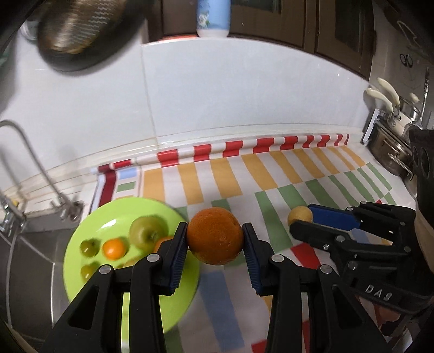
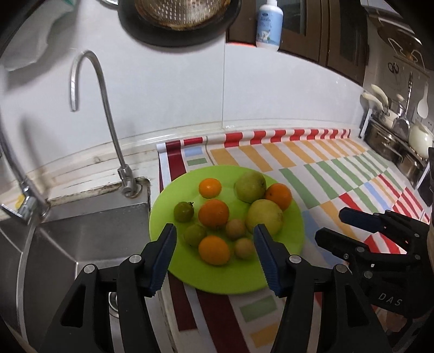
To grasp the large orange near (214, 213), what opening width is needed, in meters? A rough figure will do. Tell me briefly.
Maybe 0.04 m.
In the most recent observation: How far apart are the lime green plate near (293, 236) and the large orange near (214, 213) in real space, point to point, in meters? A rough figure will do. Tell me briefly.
roughly 0.11 m
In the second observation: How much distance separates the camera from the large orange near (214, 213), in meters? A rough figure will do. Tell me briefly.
Approximately 0.21 m.
